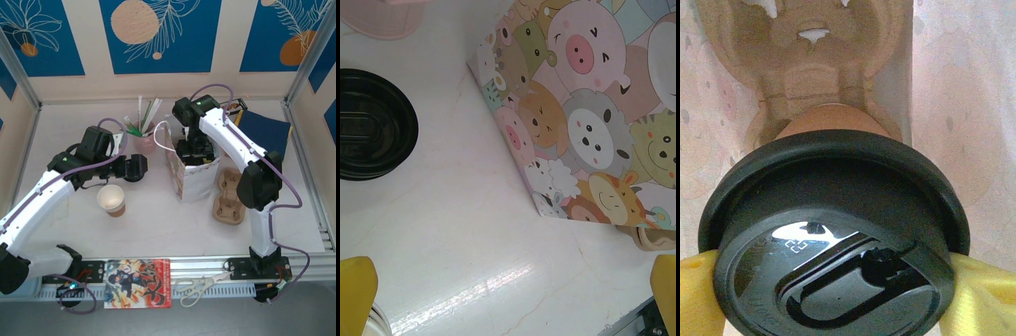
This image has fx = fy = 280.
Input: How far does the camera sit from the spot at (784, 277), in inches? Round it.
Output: roughly 3 in
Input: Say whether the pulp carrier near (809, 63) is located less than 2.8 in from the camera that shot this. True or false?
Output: false
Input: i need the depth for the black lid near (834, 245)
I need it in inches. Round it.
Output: roughly 3 in
